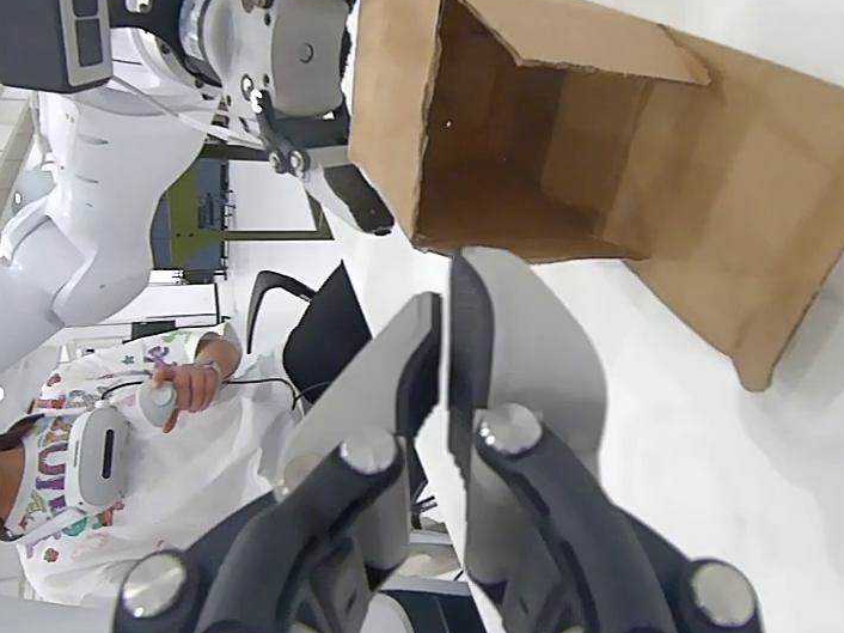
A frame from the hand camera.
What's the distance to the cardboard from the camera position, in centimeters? 24.2 cm
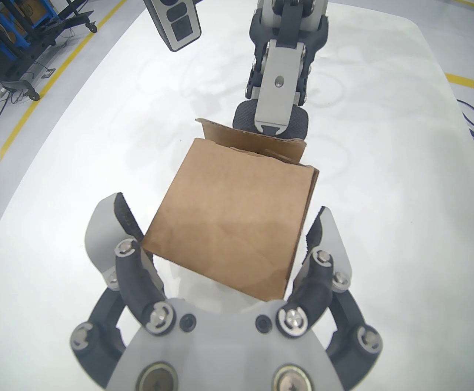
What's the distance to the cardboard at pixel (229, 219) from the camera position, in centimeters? 9.7 cm
